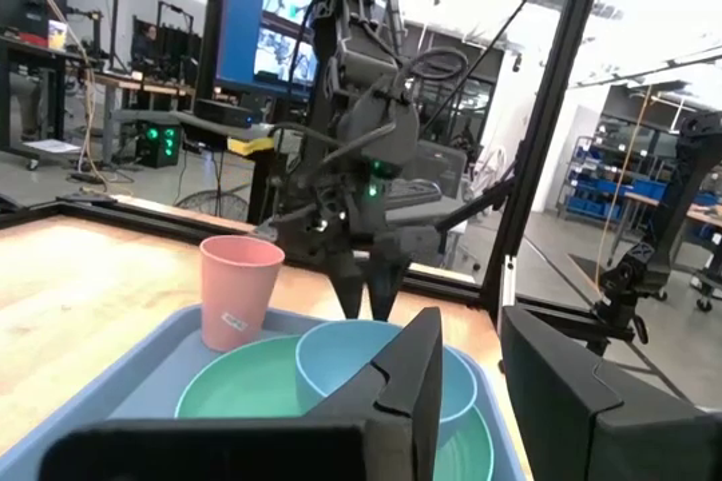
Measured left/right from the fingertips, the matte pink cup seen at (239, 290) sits 0.196 metres to the left.
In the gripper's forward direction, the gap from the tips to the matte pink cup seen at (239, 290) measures 0.287 metres.
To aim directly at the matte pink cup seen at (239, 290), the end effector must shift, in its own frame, down.
